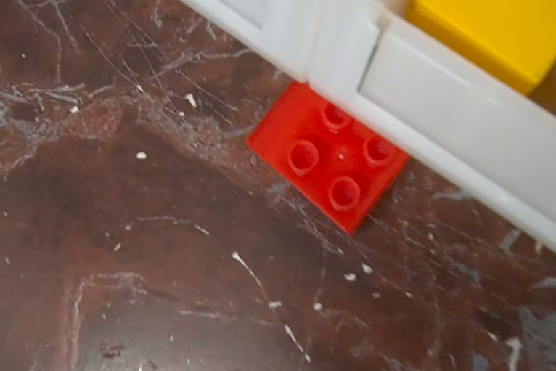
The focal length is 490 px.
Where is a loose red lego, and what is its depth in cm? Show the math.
Location: (332, 154)
Opposite edges: (269, 111), (380, 196)
Span in pixels = √((380 − 269)² + (196 − 111)²) = 140 px
Real span ≈ 4.4 cm
Depth = focal length × real span / span in pixels = 490 × 4.4 / 140 = 15.4 cm
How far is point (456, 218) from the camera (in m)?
0.16
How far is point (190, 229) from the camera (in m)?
0.17
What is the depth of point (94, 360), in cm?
17.6
